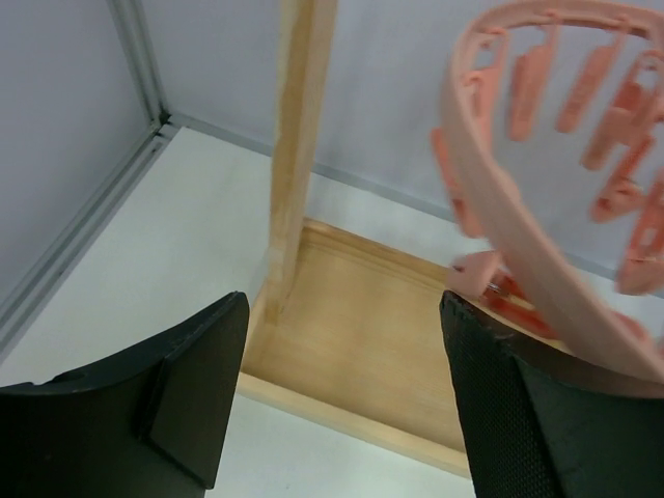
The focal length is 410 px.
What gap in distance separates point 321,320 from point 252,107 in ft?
1.134

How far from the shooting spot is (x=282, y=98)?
216mm

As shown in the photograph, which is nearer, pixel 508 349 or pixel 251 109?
pixel 508 349

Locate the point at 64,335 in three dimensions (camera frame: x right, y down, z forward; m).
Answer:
(-0.325, 0.103, 0.478)

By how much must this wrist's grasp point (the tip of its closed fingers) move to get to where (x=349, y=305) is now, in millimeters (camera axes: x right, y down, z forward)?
(15, 57, 402)

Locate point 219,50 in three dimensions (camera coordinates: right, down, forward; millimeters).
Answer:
(-165, -278, 561)

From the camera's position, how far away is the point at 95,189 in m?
0.599

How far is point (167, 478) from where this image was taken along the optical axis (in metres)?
0.086

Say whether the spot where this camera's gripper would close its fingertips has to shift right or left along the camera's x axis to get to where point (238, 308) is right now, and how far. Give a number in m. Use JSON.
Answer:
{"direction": "left", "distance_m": 0.035}

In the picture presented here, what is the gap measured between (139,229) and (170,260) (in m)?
0.068

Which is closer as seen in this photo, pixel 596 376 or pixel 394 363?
pixel 596 376

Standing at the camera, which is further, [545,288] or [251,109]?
[251,109]

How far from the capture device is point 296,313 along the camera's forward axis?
1.751 ft

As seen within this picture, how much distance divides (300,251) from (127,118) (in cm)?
34.5

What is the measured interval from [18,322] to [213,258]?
0.782 feet

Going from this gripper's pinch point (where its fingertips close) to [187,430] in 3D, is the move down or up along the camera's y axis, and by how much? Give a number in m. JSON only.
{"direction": "down", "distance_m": 0.024}

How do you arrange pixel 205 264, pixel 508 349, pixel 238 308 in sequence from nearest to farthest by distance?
pixel 508 349 < pixel 238 308 < pixel 205 264

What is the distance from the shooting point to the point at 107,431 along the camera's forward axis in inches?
2.52

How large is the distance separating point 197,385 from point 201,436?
0.015 m

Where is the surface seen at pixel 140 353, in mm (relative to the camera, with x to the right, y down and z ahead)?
(-44, 23, 91)

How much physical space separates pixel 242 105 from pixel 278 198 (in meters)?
0.405

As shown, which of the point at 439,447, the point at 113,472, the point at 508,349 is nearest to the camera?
the point at 113,472

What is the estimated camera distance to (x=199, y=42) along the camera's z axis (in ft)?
1.837

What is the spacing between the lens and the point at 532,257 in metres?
0.121

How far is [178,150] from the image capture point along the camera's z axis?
0.642m

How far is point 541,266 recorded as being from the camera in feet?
0.387

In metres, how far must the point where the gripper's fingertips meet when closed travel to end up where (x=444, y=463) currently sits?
0.372
